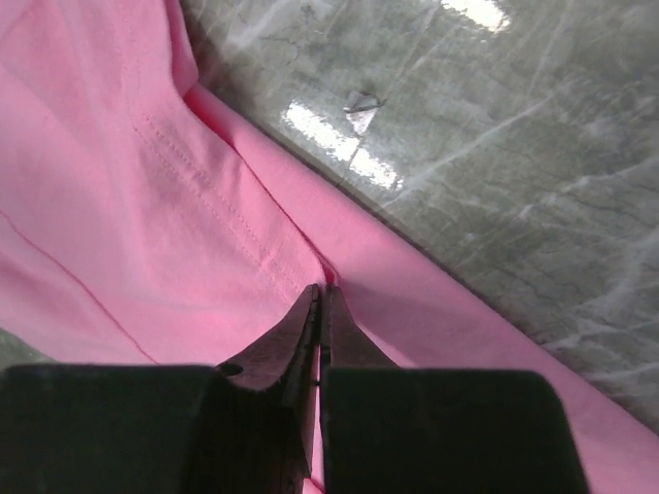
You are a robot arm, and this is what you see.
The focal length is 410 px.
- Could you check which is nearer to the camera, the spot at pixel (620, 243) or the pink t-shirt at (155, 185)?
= spot at pixel (620, 243)
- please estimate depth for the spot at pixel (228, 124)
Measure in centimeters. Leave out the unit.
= 14.5
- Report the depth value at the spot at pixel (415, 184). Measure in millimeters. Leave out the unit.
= 130
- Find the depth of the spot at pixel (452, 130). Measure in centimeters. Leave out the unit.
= 11.9
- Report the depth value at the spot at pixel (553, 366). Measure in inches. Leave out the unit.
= 5.1
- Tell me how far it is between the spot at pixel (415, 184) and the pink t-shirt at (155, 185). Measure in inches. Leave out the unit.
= 3.9
